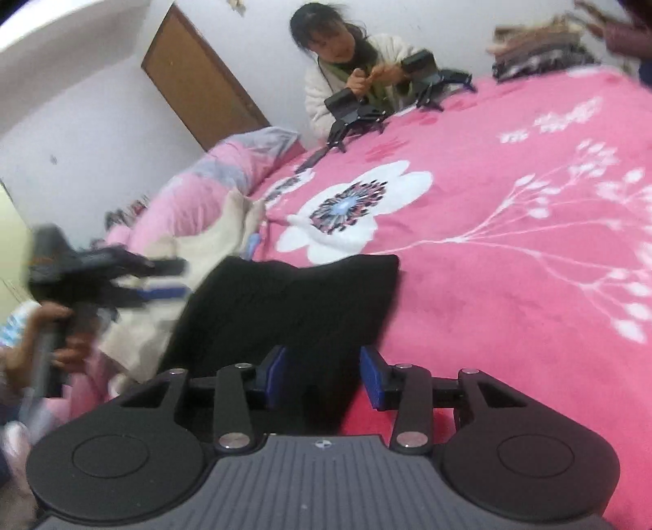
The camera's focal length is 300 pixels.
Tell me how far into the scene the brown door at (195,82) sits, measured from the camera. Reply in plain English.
Close to 183.9 cm.

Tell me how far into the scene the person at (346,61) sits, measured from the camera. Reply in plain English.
Close to 79.4 cm.

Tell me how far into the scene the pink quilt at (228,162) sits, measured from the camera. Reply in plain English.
Close to 96.0 cm.

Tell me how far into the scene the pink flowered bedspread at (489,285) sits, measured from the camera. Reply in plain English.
Close to 17.0 cm.

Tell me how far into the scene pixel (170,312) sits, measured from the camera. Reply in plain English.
Close to 37.1 cm.

